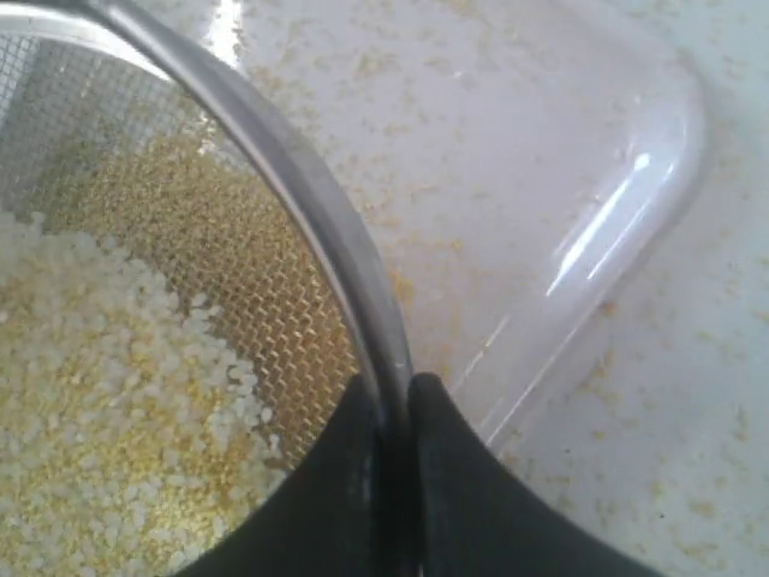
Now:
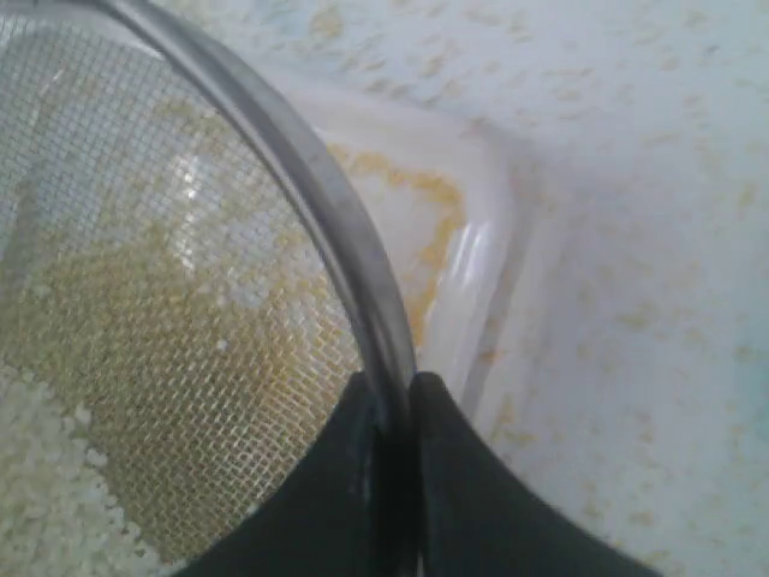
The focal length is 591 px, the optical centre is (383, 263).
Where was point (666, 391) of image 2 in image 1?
[760, 399]
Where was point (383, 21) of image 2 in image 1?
out of view
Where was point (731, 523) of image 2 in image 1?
out of view
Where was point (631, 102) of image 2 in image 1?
out of view
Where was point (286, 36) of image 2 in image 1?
out of view
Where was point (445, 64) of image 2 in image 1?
out of view
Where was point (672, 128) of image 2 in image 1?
out of view
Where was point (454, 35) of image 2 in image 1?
out of view
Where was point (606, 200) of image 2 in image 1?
out of view
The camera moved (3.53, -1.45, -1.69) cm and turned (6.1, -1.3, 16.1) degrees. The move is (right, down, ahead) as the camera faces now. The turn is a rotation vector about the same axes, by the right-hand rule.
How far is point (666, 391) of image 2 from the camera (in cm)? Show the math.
Match in image 1: (760, 399)
Lens distortion: small
Without the rotation = (760, 399) rotated by (-6.1, 1.3, -16.1) degrees = (820, 351)
Shift in x = 820 − 666 = 154 px
Pixels from centre = 820 − 383 = 437 px
Depth = (focal length × move right − pixels from centre × move ahead) ÷ shift = (591 × 3.53 − 437 × (-1.69)) ÷ 154 = (2086.23 − (-738.53)) ÷ 154 = 2824.76 ÷ 154 = 18.3 cm
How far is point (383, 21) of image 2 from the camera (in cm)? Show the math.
Match in image 1: out of view, so can't triangulate
Depth ≈ 18.5 cm
